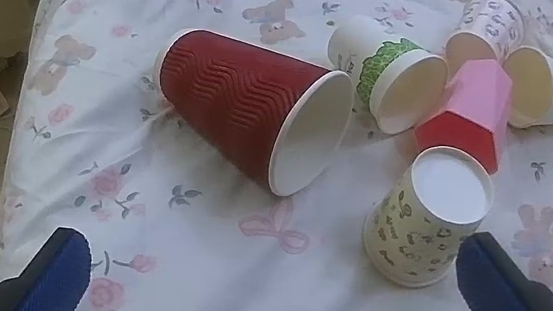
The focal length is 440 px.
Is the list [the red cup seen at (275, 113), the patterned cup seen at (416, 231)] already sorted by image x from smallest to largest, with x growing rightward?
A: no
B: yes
B

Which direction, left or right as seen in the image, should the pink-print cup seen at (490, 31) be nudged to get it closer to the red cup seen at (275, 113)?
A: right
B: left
B

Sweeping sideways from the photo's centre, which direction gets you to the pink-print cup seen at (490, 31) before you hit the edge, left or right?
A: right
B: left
A

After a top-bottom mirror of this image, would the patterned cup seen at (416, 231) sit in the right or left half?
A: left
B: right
B

